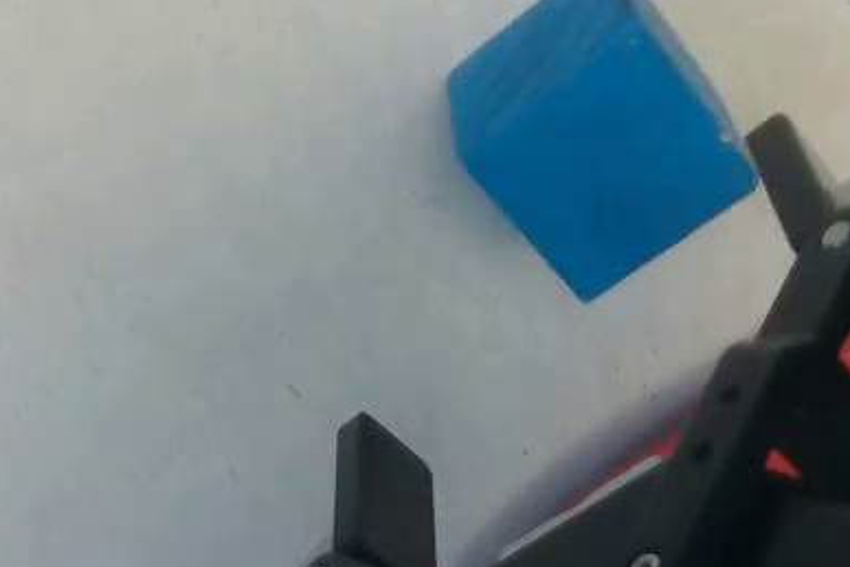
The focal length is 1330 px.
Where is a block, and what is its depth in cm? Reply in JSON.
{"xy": [591, 126], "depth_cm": 29.0}
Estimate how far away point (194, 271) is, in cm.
37.0
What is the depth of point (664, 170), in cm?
29.6
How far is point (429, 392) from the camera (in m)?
0.394
